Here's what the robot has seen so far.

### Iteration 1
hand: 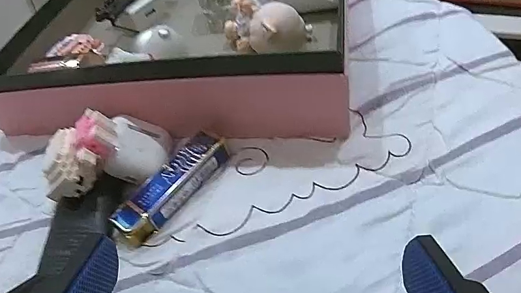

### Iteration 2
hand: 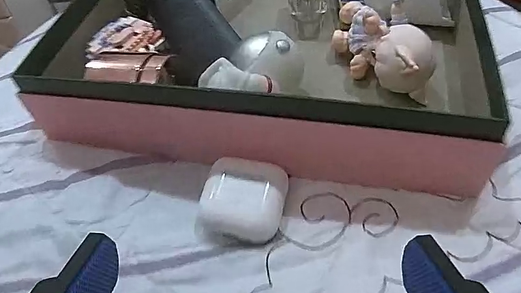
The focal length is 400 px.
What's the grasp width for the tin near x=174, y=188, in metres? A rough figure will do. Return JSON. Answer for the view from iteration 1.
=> {"estimate_m": 0.02}
